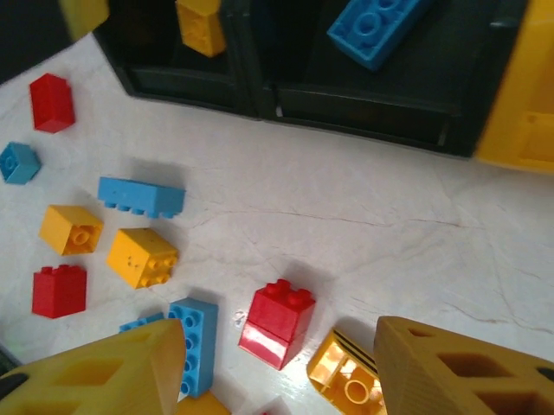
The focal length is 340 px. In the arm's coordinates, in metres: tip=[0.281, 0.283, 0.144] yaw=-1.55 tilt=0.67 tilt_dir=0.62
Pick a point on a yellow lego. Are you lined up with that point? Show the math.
Yellow lego: pixel (70, 228)
Spot straight below the gripper: (364, 278)
Error right in the picture ≈ -0.239 m
Error up in the picture ≈ 0.036 m
Picture right, in the arm's axes = (cos(yaw), sin(yaw)) = (cos(-1.55), sin(-1.55)) = (0.021, -1.000)
Picture up, in the arm's axes = (-sin(yaw), cos(yaw)) = (1.000, 0.021)
Move = error right × picture right + error up × picture up = -0.239 × (0.021, -1.000) + 0.036 × (1.000, 0.021) = (0.031, 0.240) m
Target = tip + move = (0.281, 0.283) + (0.031, 0.240) = (0.312, 0.523) m
Distance to move = √(0.031² + 0.240²) = 0.242 m
Lined up (within 0.02 m)? 0.242 ≥ 0.02, so no
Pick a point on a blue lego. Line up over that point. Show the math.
Blue lego: pixel (196, 315)
Spot straight below the gripper: (364, 278)
Error right in the picture ≈ -0.118 m
Error up in the picture ≈ -0.030 m
Picture right, in the arm's axes = (cos(yaw), sin(yaw)) = (cos(-1.55), sin(-1.55)) = (0.021, -1.000)
Picture up, in the arm's axes = (-sin(yaw), cos(yaw)) = (1.000, 0.021)
Move = error right × picture right + error up × picture up = -0.118 × (0.021, -1.000) + (-0.030) × (1.000, 0.021) = (-0.032, 0.117) m
Target = tip + move = (0.281, 0.283) + (-0.032, 0.117) = (0.249, 0.400) m
Distance to move = √((-0.032)² + 0.117²) = 0.121 m
Lined up before the move (within 0.02 m)? 0.121 ≥ 0.02, so no
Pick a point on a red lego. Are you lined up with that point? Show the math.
Red lego: pixel (61, 287)
Spot straight below the gripper: (364, 278)
Error right in the picture ≈ -0.262 m
Error up in the picture ≈ -0.017 m
Picture right, in the arm's axes = (cos(yaw), sin(yaw)) = (cos(-1.55), sin(-1.55)) = (0.021, -1.000)
Picture up, in the arm's axes = (-sin(yaw), cos(yaw)) = (1.000, 0.021)
Move = error right × picture right + error up × picture up = -0.262 × (0.021, -1.000) + (-0.017) × (1.000, 0.021) = (-0.023, 0.262) m
Target = tip + move = (0.281, 0.283) + (-0.023, 0.262) = (0.258, 0.545) m
Distance to move = √((-0.023)² + 0.262²) = 0.263 m
Lined up (within 0.02 m)? 0.263 ≥ 0.02, so no
